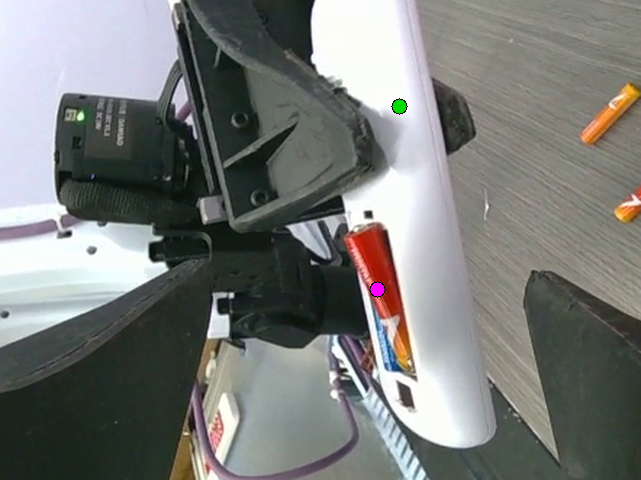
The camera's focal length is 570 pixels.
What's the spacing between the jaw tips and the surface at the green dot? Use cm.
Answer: 4.5
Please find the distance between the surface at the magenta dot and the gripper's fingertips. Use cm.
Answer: 1.1
